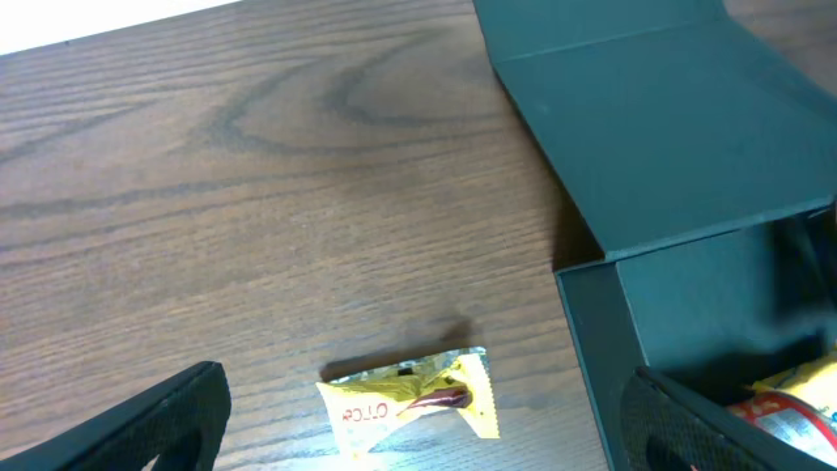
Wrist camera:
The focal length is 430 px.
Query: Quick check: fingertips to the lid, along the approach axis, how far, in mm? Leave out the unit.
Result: 206
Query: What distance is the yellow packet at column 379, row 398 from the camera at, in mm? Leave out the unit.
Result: 252
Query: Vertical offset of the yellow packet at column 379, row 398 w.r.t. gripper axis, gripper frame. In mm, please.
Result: down 126
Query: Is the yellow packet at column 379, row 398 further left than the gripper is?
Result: Yes.
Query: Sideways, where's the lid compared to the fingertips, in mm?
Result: right 171
